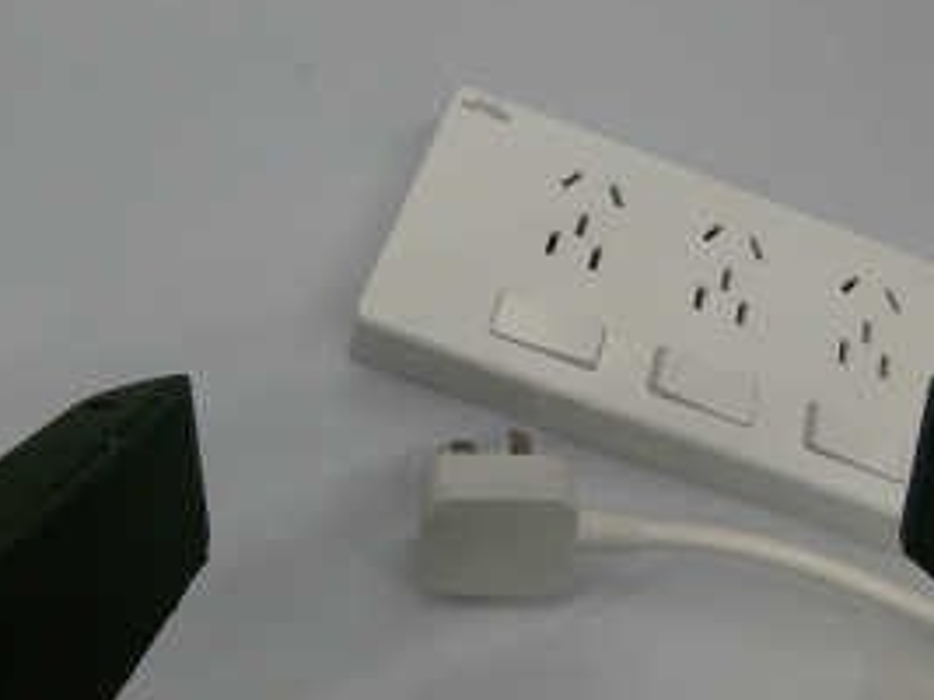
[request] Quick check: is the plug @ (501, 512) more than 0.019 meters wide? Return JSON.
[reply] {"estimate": true}
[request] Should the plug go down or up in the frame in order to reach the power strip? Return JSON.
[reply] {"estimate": "up"}
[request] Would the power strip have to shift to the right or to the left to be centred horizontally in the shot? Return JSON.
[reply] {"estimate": "left"}
